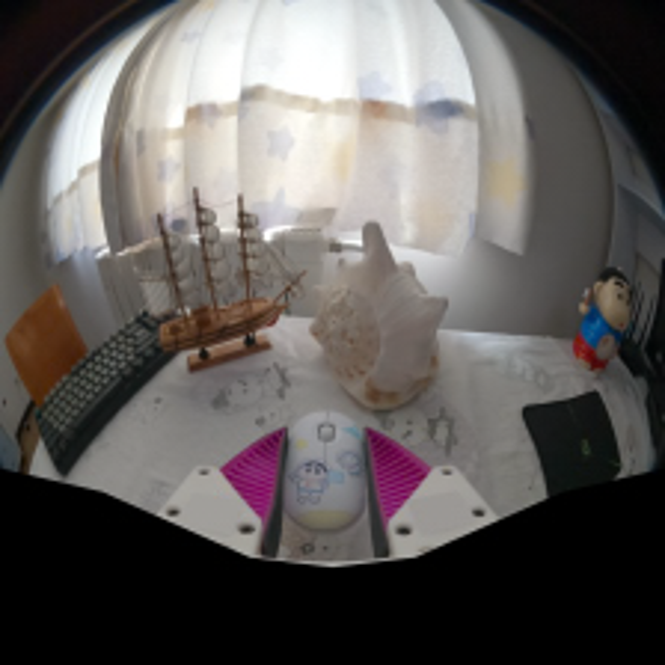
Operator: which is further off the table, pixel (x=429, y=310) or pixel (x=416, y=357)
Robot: Pixel (x=429, y=310)
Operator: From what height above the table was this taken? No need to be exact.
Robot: ~25cm
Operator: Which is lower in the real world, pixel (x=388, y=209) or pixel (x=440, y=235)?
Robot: Pixel (x=440, y=235)
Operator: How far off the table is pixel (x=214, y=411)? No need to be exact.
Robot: ~0cm
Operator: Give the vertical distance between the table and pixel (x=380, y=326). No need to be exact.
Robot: ~9cm
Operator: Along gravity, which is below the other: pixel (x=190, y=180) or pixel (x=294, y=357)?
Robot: Pixel (x=294, y=357)
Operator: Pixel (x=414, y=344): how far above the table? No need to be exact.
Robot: ~8cm
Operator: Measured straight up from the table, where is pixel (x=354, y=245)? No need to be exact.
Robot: ~8cm
